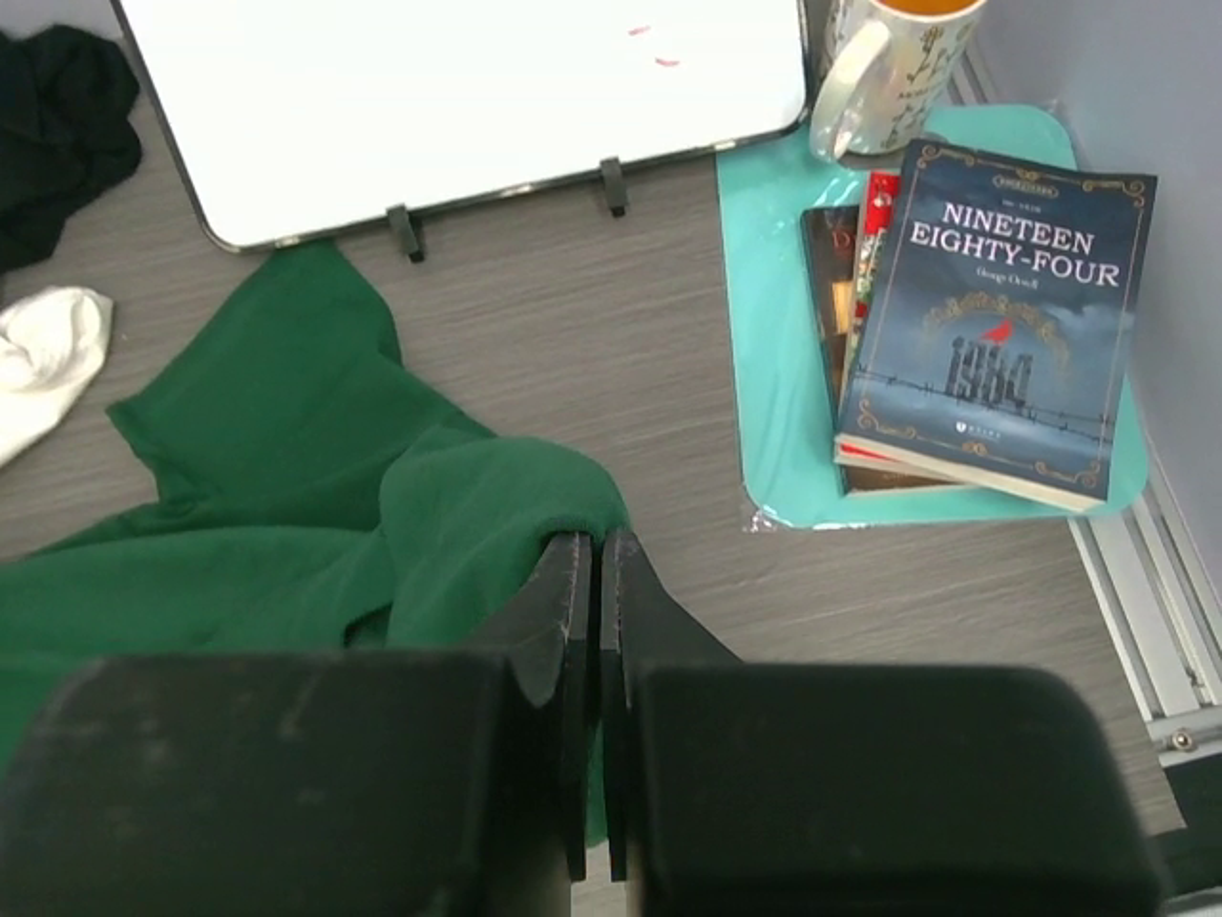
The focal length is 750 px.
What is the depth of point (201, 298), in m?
0.52
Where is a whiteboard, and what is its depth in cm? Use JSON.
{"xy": [316, 115], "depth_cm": 47.5}
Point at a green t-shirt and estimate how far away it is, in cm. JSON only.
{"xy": [333, 511], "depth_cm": 46.4}
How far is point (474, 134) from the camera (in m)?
0.49
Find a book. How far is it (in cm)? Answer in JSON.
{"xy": [986, 377], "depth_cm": 42.6}
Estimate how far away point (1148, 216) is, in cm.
43.8
